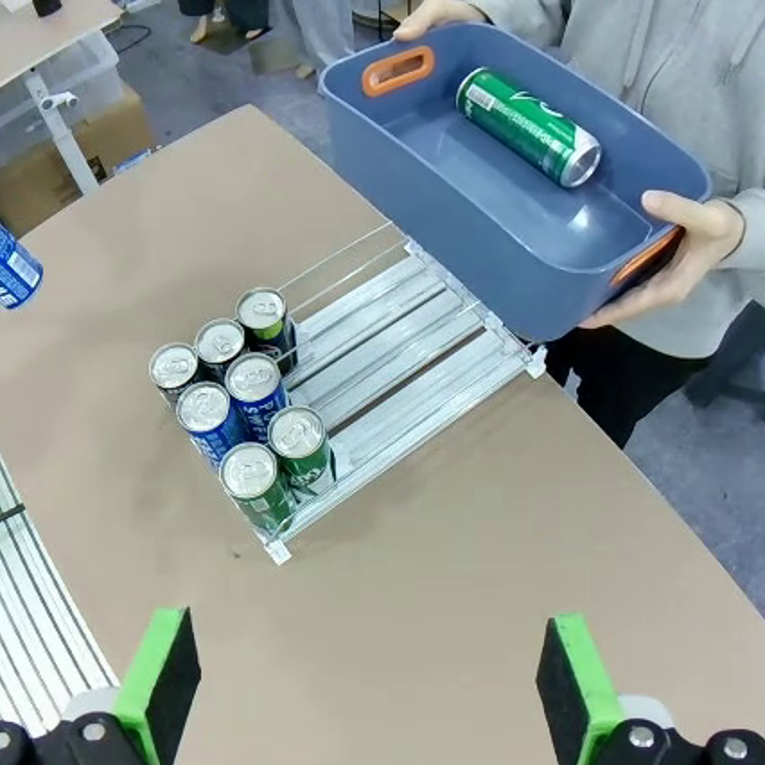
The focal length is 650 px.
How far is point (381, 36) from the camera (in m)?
2.280
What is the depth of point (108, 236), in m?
0.865
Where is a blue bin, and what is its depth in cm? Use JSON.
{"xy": [489, 234], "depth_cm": 43.2}
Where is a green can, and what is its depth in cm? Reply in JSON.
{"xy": [552, 142], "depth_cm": 49.1}
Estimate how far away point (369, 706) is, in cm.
60.8
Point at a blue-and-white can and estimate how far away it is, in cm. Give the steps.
Position in the image: (254, 381)
Endpoints: (237, 407), (283, 386)
Apparent size = sqrt((283 - 237)^2 + (407 - 386)^2) = 51 px
Physical size: about 4.7 cm
Distance from the camera = focal length * physical size / apparent size = 650 * 4.7 / 51 = 59.9 cm
